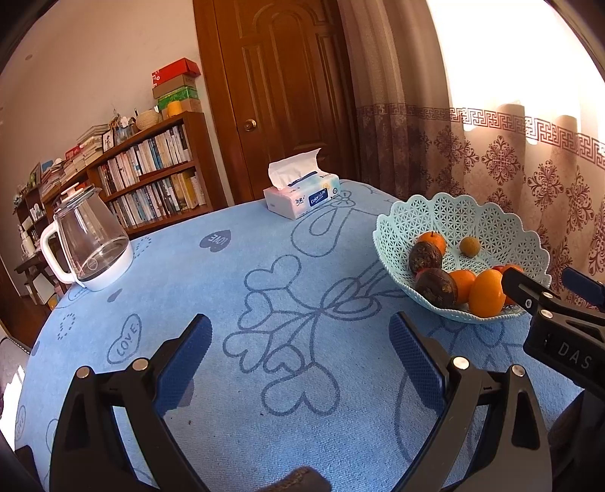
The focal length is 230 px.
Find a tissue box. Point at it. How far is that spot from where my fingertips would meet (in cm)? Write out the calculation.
Where the fingertips would meet: pixel (299, 310), depth ≈ 13.1 cm
Tissue box: pixel (309, 192), depth ≈ 41.7 cm
Ahead = object depth − fingertip depth = 41.7 − 13.1 = 28.6 cm
Right of the fingertips ≈ 1.8 cm
Down from the fingertips ≈ -14.0 cm
Distance = √(ahead² + right² + down²) = √(28.6² + 1.8² + (-14.0)²) = 31.9 cm
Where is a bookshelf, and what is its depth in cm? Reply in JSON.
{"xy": [202, 163], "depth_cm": 107.3}
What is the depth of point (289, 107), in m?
1.124
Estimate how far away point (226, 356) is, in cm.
20.0
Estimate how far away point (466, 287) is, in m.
0.174
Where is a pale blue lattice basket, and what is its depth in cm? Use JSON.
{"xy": [458, 217], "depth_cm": 27.4}
